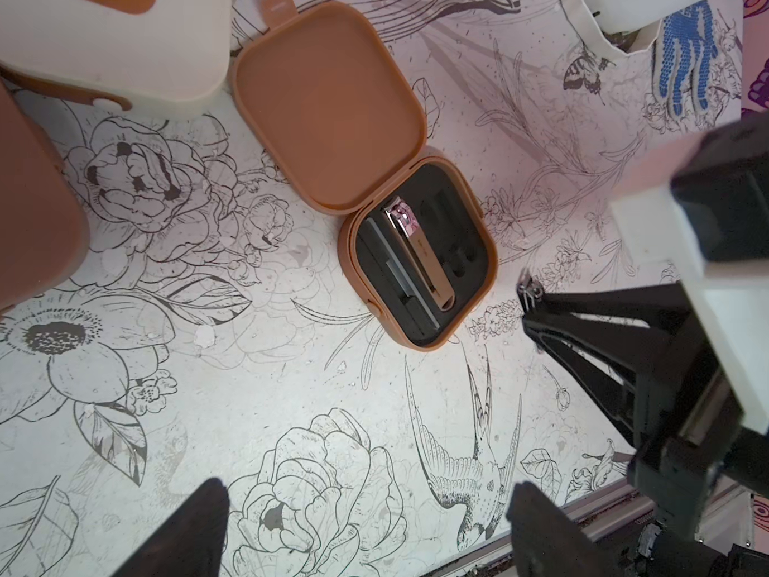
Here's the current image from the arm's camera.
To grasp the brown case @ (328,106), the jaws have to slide left.
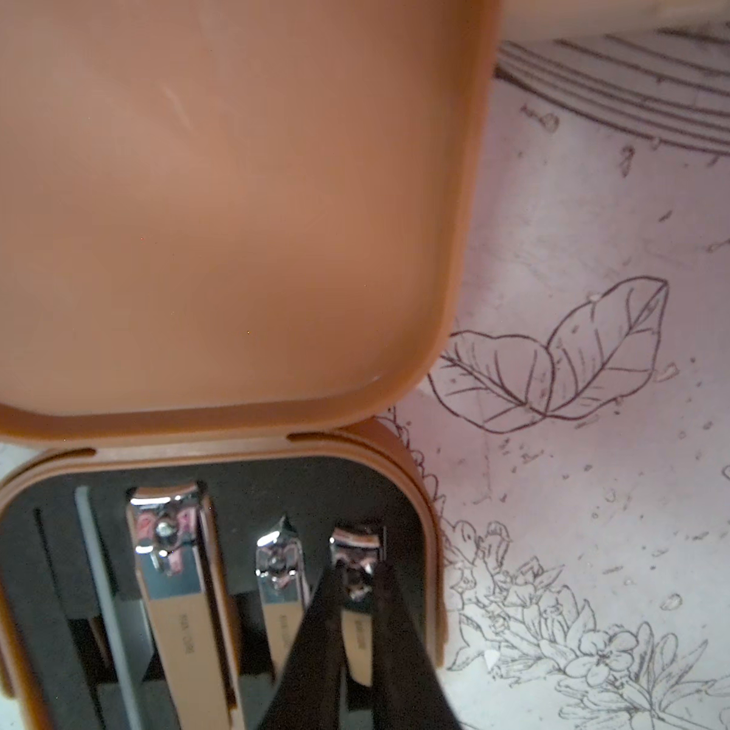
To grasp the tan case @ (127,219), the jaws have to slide left.
